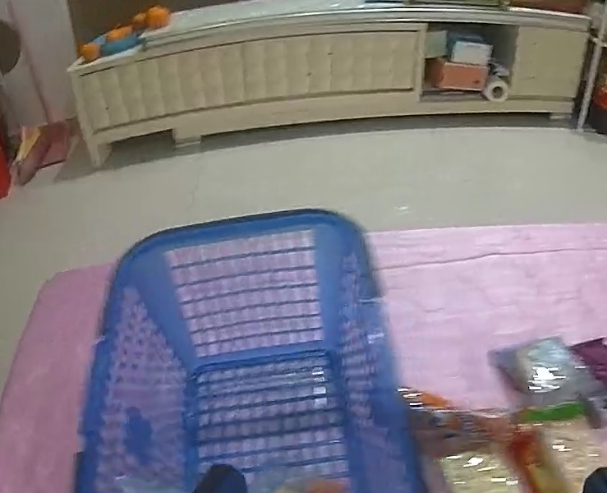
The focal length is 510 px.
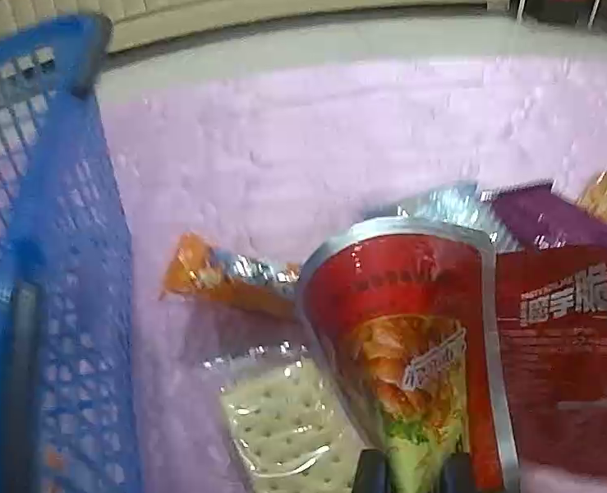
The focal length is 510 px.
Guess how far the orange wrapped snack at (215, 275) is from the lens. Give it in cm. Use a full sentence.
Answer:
The orange wrapped snack at (215, 275) sits 22 centimetres from the camera.
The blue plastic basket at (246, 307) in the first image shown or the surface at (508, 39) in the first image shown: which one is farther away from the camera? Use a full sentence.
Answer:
From the camera's viewpoint, the farther of the blue plastic basket at (246, 307) in the first image shown and the surface at (508, 39) in the first image shown is the surface at (508, 39) in the first image shown.
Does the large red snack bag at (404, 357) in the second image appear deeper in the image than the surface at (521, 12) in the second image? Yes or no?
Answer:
No
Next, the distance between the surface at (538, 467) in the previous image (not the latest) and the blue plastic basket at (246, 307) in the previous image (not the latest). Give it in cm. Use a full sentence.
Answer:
The direct distance between the surface at (538, 467) in the previous image (not the latest) and the blue plastic basket at (246, 307) in the previous image (not the latest) works out to 26 centimetres.
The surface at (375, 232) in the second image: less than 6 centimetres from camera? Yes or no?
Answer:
No
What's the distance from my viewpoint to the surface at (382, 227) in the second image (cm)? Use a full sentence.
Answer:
From where the picture was taken, the surface at (382, 227) in the second image is about 13 centimetres away.
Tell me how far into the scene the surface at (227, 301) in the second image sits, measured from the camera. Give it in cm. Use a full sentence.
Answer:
The z-distance from the camera to the surface at (227, 301) in the second image is 22 centimetres.
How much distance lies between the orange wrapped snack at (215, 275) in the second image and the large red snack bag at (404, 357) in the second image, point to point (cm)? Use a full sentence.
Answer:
Taking depth into account, the orange wrapped snack at (215, 275) in the second image and the large red snack bag at (404, 357) in the second image are 12 centimetres apart.
